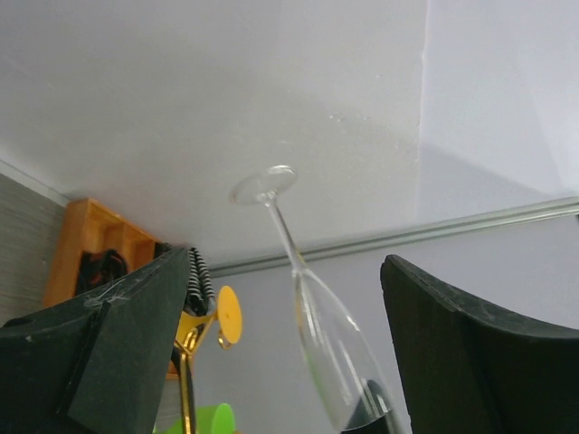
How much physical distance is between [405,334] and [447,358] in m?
0.03

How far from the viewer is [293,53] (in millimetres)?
395

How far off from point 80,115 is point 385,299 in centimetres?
45.8

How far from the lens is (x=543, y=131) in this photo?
1.824 feet

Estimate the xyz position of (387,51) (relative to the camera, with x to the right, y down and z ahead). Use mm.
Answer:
(112, -192, 403)

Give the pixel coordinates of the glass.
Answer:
[327, 348]

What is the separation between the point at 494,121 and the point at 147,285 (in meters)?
0.57

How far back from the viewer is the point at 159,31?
35.6 cm

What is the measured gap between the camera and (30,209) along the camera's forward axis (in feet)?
1.69

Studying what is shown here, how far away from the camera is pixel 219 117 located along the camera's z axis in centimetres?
47.0

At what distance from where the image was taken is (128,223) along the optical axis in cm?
64.8

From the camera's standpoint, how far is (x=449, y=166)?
24.51 inches

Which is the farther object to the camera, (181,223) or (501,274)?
(501,274)

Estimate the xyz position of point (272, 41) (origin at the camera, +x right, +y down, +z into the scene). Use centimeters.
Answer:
(-1.8, -19.1, 37.9)

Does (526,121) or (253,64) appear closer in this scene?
(253,64)

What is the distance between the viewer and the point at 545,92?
0.48 metres

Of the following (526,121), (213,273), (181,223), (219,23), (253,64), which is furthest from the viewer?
(213,273)

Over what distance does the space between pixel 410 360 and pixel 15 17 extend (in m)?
0.44
